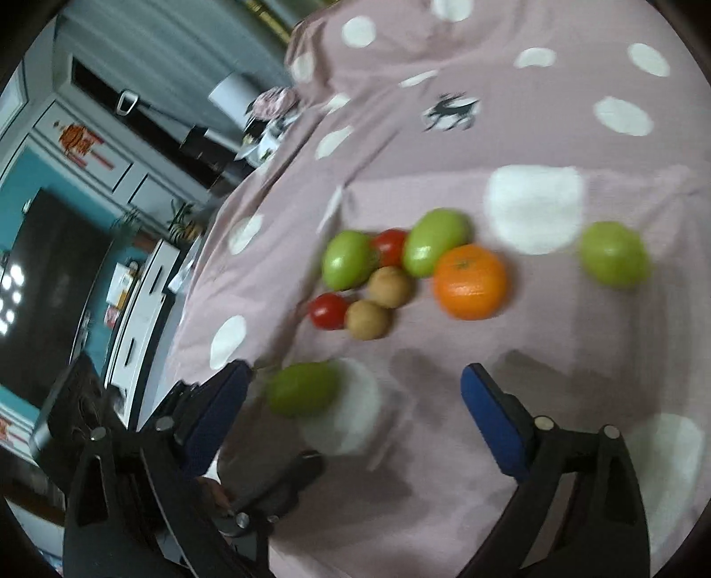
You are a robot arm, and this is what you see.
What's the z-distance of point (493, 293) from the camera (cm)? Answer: 12.6 cm
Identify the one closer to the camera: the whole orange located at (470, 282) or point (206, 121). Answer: The whole orange located at (470, 282)
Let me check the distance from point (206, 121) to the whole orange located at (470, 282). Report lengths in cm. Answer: 171.1 cm
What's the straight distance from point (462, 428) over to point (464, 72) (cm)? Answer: 43.8 cm
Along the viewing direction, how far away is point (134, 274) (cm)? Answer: 157.6 cm
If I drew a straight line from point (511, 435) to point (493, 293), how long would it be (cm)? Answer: 7.7 cm
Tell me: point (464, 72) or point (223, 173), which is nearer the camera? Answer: Point (464, 72)
